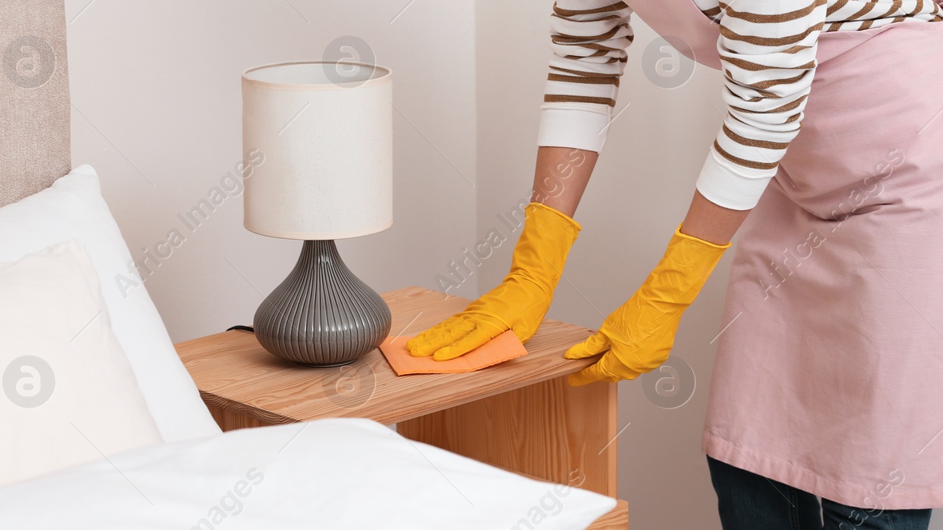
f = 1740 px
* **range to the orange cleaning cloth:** 1.99 metres.
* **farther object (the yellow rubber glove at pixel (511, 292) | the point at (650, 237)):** The point at (650, 237).
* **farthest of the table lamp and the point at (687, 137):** The point at (687, 137).
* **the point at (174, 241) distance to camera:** 2.34 metres.
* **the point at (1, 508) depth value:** 1.40 metres.
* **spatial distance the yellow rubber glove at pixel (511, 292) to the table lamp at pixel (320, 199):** 0.27 metres.
